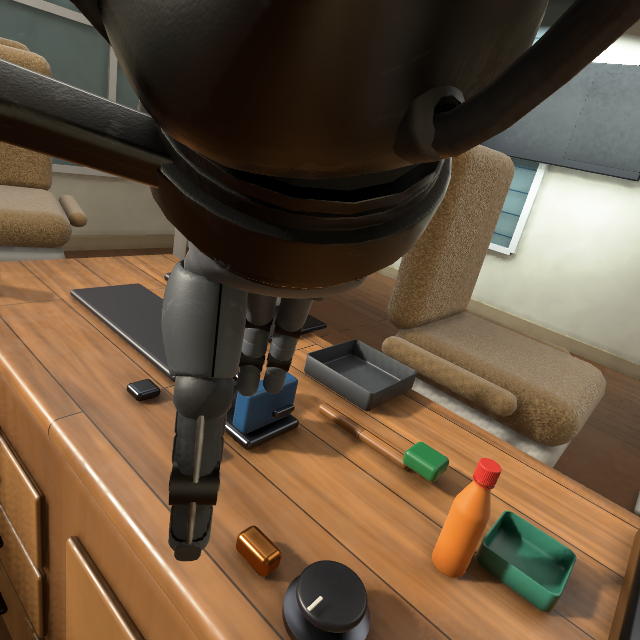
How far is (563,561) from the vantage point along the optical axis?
615mm

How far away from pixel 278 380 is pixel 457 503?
1.345 ft

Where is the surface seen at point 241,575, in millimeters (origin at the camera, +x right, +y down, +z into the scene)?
(-89, 288, 511)

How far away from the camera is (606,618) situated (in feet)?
1.837

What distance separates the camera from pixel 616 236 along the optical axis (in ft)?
13.137

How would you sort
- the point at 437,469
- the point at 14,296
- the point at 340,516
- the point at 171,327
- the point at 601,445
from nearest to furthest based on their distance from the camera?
the point at 171,327
the point at 340,516
the point at 437,469
the point at 14,296
the point at 601,445

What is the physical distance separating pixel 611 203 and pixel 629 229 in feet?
0.901

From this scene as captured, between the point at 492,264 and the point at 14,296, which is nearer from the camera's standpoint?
the point at 14,296

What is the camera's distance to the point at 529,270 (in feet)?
14.819

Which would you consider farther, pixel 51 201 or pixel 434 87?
pixel 51 201

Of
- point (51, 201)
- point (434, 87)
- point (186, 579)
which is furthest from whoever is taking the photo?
point (51, 201)

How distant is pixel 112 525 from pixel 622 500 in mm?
2565

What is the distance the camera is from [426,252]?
1606 millimetres

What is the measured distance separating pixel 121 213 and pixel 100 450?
4.139 m

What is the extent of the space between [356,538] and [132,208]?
4.395m

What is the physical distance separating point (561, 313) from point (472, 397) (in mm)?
3490

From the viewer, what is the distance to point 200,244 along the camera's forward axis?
0.284 ft

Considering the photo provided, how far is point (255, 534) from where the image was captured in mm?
532

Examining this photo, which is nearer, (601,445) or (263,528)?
(263,528)

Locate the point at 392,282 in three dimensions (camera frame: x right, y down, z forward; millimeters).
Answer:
(857, -443, 5351)

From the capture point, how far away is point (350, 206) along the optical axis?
3.02 inches

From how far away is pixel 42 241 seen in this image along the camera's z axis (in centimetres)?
212.7

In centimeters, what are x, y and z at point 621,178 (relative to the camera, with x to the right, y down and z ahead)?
(252.1, -118.3, 378.7)
